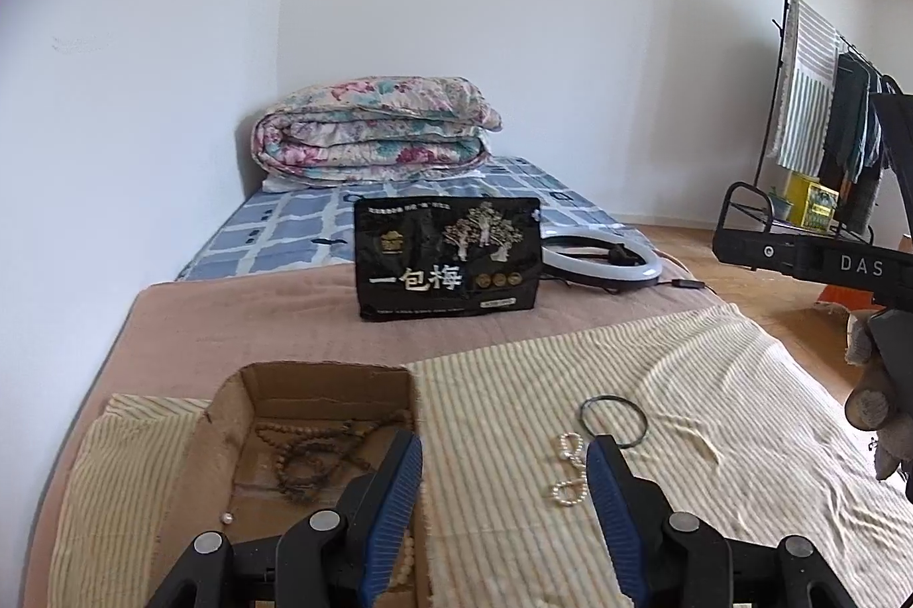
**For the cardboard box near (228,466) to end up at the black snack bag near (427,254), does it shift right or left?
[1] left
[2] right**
2

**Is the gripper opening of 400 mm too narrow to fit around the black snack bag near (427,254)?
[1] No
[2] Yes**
1

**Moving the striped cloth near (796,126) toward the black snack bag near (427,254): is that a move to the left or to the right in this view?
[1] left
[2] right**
1

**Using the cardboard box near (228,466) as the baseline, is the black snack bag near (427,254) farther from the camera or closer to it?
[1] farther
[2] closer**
1

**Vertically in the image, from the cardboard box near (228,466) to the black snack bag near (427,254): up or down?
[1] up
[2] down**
1

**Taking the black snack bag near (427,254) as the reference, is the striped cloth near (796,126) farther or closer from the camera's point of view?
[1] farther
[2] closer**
1

